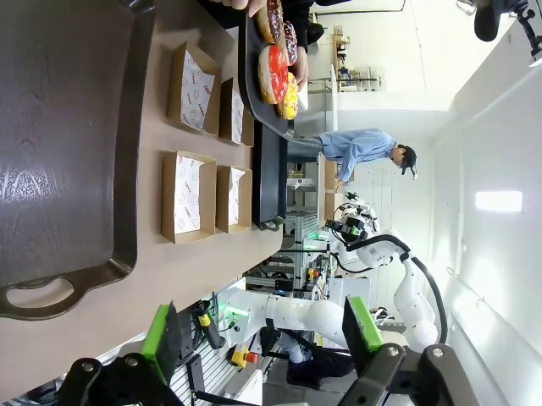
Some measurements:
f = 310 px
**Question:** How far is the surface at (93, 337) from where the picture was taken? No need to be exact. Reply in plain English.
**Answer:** In camera coordinates, the surface at (93, 337) has a depth of 31 cm.

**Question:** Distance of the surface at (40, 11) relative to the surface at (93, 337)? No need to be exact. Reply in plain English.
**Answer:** As the crow flies, the surface at (93, 337) to the surface at (40, 11) is 38 cm.

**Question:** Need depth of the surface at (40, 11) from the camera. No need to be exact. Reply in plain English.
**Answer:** The z-distance from the camera to the surface at (40, 11) is 20 cm.

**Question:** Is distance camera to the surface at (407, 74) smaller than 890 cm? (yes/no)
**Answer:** yes

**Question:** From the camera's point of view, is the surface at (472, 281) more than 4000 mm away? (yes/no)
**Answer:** no

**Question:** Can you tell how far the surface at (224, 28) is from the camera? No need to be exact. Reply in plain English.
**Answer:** The surface at (224, 28) appears at a camera distance of 63 cm.

